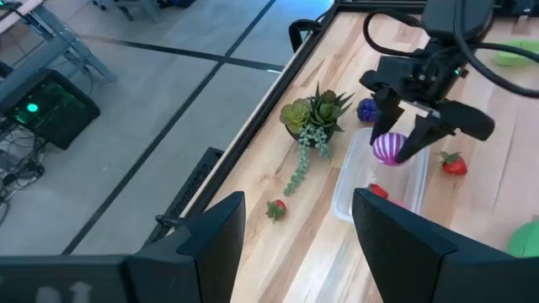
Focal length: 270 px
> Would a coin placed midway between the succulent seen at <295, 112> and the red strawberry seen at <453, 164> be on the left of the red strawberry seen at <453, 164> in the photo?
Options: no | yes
yes
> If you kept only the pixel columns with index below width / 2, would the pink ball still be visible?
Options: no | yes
no
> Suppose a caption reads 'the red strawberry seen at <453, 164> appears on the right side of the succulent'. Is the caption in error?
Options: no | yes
no
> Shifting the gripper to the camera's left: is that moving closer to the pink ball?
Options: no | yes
no
